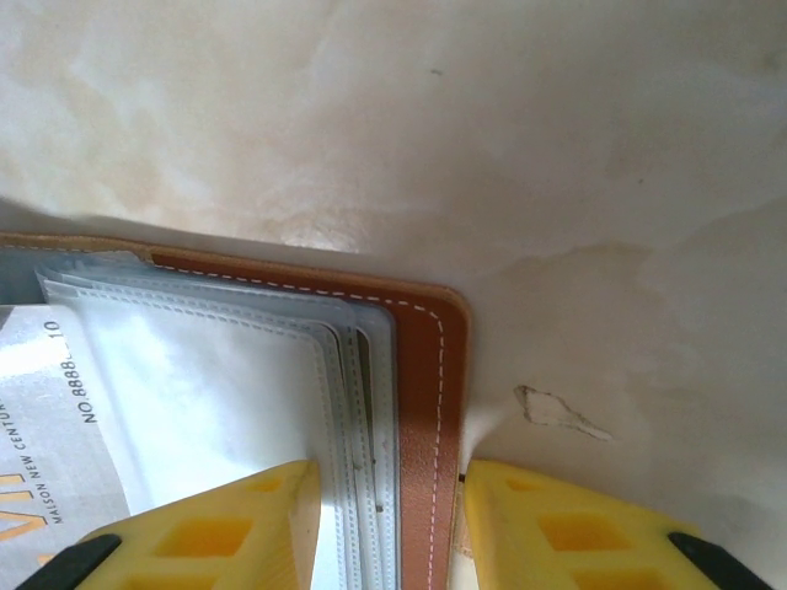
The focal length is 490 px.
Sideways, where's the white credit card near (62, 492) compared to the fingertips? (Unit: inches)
Left: 3.0 inches.
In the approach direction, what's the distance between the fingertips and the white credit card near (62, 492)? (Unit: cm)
1.1 centimeters.
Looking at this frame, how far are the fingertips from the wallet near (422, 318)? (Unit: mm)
37 millimeters.
